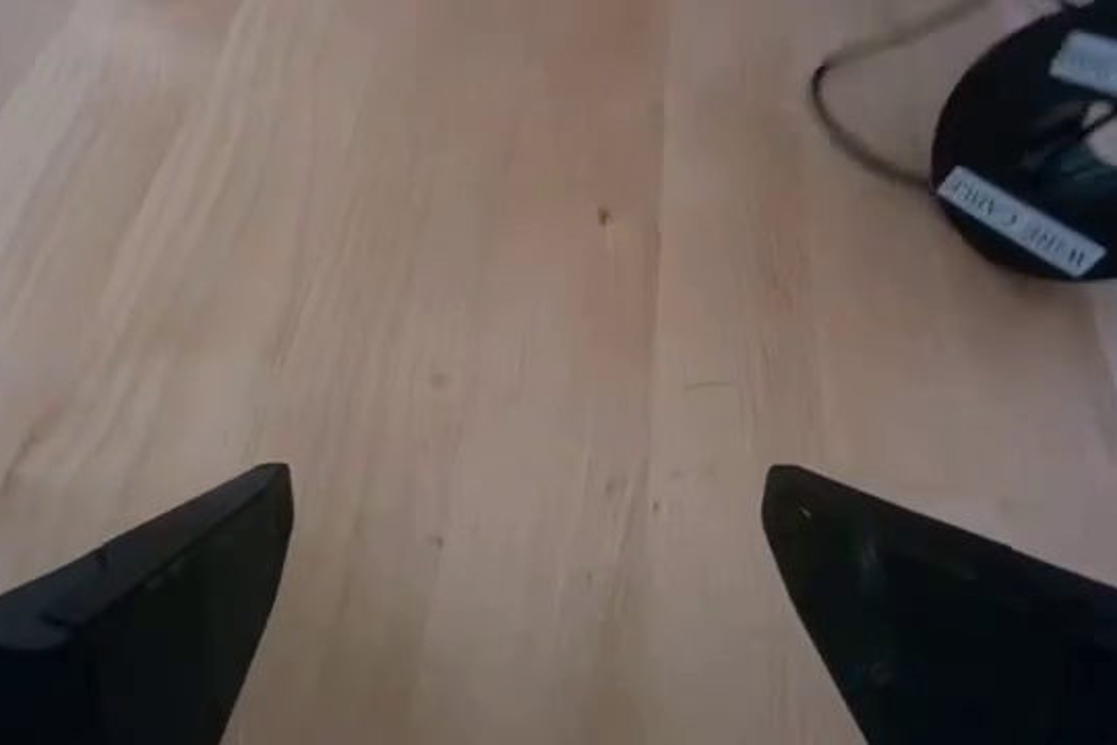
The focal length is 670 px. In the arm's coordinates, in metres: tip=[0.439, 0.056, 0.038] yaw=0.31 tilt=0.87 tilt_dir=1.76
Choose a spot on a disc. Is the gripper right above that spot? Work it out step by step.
Disc: pixel (1029, 189)
Where the gripper would land: (499, 546)
Offset right in the picture ≈ 0.140 m
Offset up in the picture ≈ 0.093 m
Picture right, in the arm's axes = (cos(yaw), sin(yaw)) = (cos(0.31), sin(0.31)) = (0.952, 0.305)
Picture up, in the arm's axes = (-sin(yaw), cos(yaw)) = (-0.305, 0.952)
Move = offset right × picture right + offset up × picture up = 0.140 × (0.952, 0.305) + 0.093 × (-0.305, 0.952) = (0.105, 0.131) m
Goal = tip + move = (0.439, 0.056) + (0.105, 0.131) = (0.544, 0.187) m
Distance to move = √(0.105² + 0.131²) = 0.168 m
Lined up (within 0.02 m)? 0.168 ≥ 0.02, so no
